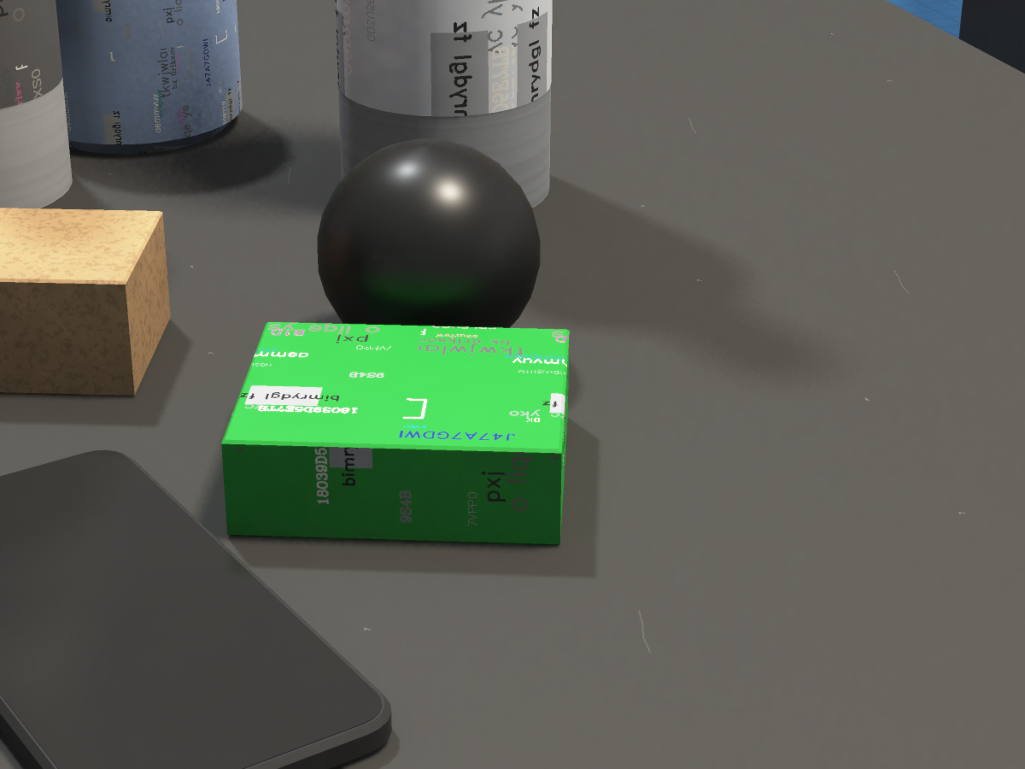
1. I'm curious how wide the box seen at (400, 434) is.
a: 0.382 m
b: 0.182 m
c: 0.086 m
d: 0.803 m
c
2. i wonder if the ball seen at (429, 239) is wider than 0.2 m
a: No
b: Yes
a
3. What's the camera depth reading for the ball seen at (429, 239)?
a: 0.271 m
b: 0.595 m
b
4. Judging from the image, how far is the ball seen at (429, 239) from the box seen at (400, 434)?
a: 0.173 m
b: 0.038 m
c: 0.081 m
c
